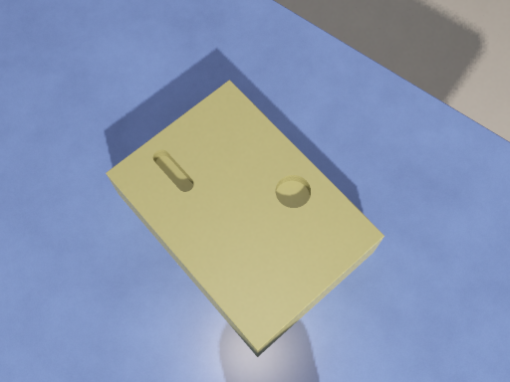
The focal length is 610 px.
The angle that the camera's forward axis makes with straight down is 21 deg.
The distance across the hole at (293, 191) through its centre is 2.5 centimetres.
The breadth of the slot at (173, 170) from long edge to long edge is 1.2 centimetres.
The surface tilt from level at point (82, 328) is 0 deg.
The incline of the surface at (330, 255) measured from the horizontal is 0 deg.
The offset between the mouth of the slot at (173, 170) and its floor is 1.1 centimetres.
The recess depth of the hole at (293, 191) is 1.1 centimetres.
